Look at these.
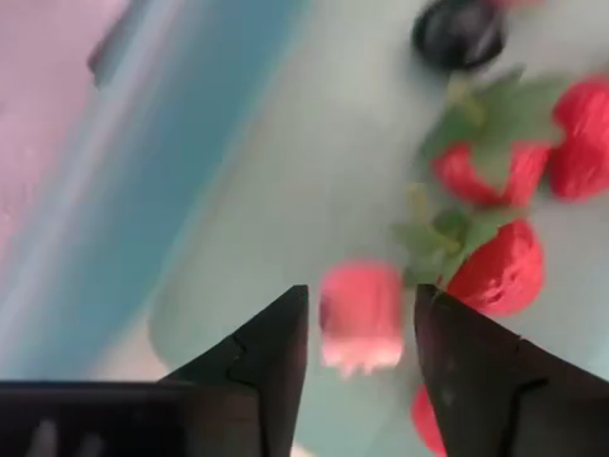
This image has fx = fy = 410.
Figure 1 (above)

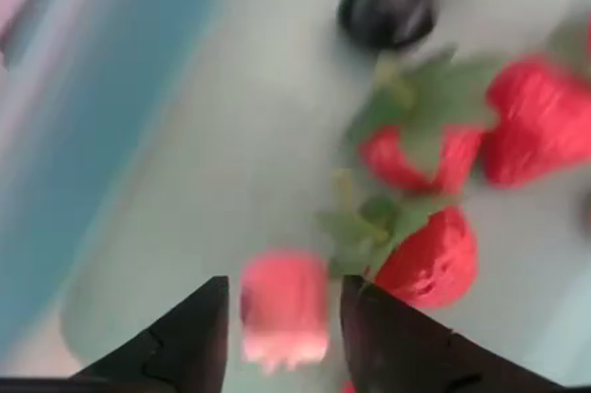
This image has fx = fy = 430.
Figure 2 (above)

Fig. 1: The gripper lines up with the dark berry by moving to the right.
